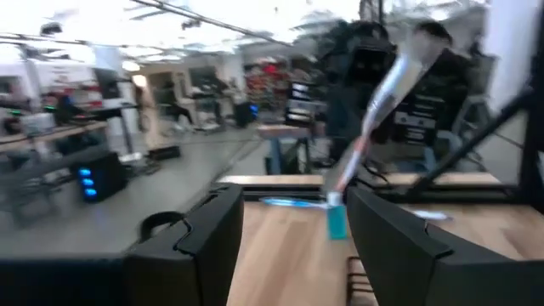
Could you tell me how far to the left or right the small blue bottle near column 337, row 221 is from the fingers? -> Looks like 107mm to the right.
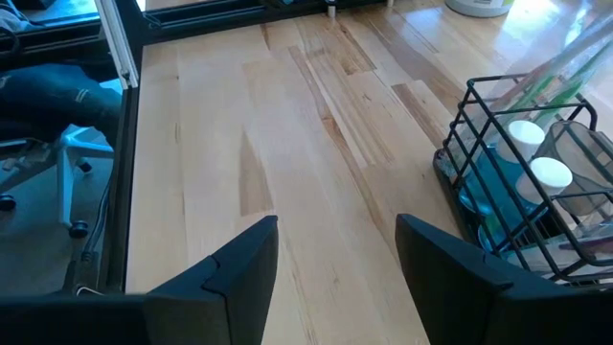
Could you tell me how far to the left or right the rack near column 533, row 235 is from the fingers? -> Looks like 124mm to the right.
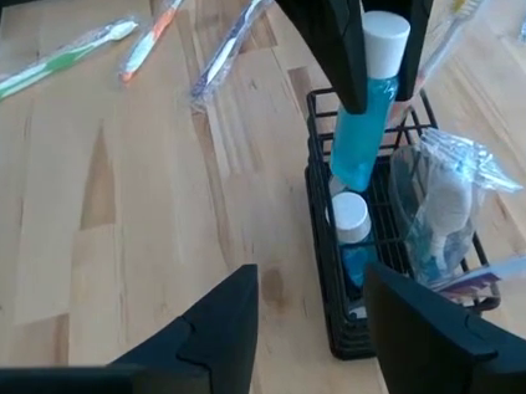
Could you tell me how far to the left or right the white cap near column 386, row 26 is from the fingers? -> Looks like 33mm to the right.
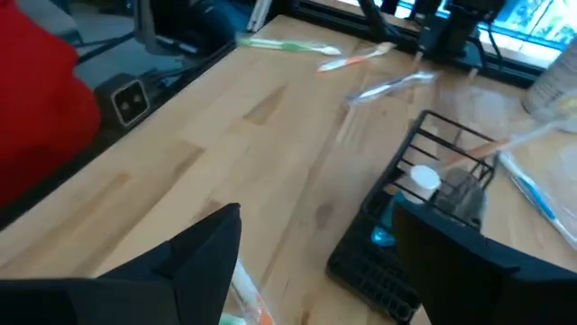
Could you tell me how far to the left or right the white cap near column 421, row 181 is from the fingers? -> Looks like 82mm to the right.
